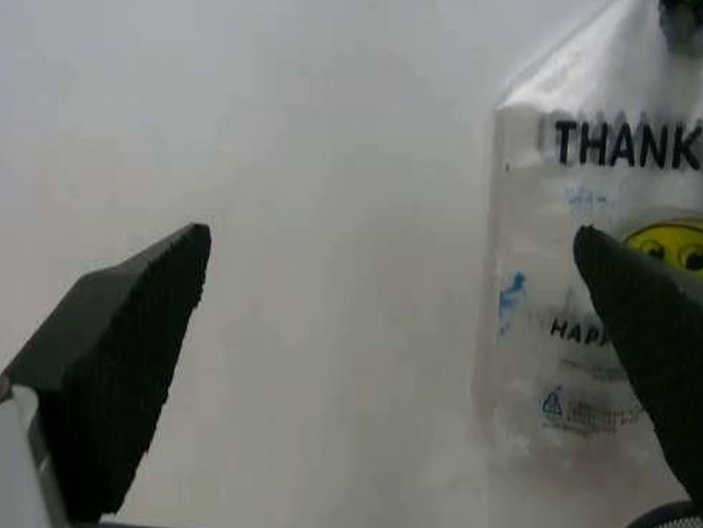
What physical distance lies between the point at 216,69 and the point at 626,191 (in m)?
0.413

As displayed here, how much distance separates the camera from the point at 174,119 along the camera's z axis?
1.615 ft

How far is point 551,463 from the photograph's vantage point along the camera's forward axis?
48.8 cm

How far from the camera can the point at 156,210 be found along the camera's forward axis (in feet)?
1.704

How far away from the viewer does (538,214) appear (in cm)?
45.1

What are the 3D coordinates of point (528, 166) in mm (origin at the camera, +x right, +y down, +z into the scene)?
(172, -71, 447)

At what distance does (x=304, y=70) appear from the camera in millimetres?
467

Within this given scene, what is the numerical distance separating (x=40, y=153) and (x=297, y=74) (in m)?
0.306

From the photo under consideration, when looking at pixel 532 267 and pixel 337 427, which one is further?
pixel 337 427

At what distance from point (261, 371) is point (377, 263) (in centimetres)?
17.1

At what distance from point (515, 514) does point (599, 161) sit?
0.323 metres

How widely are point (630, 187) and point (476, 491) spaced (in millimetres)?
306

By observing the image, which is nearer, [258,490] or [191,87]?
[191,87]

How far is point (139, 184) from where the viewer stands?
1.687ft

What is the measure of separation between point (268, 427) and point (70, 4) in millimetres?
413

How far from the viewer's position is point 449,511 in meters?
0.567

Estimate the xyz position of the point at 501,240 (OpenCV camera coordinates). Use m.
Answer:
(0.152, -0.018, 0.471)

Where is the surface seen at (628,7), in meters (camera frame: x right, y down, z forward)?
(0.250, -0.174, 0.410)

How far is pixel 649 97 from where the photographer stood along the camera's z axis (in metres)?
0.417

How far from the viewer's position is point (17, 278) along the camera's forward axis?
56.0 cm
